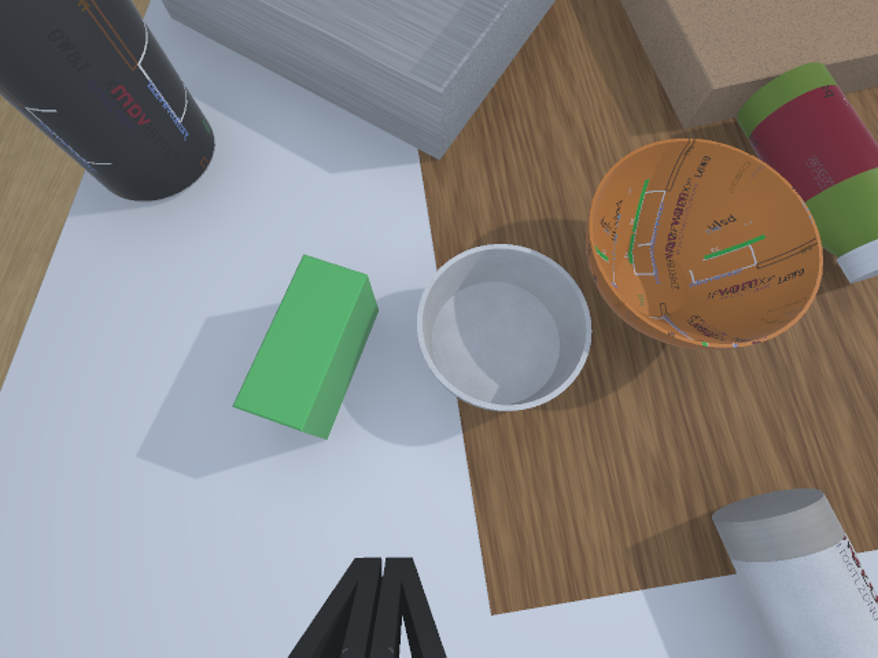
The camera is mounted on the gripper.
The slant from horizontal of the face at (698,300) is 46 deg.
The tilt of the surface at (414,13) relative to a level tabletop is 0 deg.
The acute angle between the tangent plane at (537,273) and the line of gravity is 8 deg.
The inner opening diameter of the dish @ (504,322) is 7.1 centimeters.
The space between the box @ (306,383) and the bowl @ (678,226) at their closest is 9.4 centimeters.
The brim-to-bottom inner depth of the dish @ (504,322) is 2.9 centimeters.
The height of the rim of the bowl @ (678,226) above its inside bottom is 5.0 centimeters.
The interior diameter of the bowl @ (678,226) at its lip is 9.5 centimeters.
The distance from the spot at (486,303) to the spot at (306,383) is 9.9 centimeters.
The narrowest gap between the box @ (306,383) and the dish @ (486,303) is 2.3 centimeters.
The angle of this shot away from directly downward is 17 deg.
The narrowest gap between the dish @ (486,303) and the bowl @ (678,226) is 0.7 centimeters.
